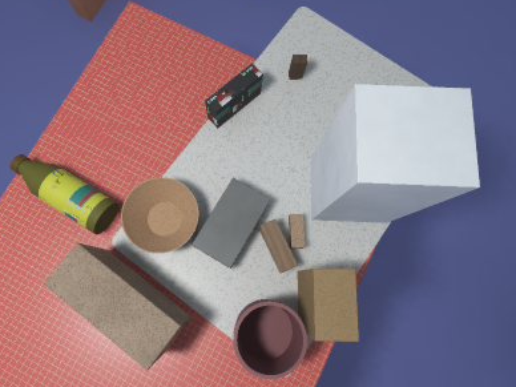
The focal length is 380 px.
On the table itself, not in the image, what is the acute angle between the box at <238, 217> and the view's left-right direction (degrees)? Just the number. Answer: 60
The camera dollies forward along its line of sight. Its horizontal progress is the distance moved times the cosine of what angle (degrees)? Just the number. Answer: 77
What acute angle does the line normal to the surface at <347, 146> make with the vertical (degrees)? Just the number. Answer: 90
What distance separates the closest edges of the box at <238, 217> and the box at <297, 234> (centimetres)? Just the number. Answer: 3.7
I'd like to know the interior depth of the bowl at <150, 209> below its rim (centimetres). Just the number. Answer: 4.1
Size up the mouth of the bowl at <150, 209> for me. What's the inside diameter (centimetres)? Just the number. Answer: 11.3
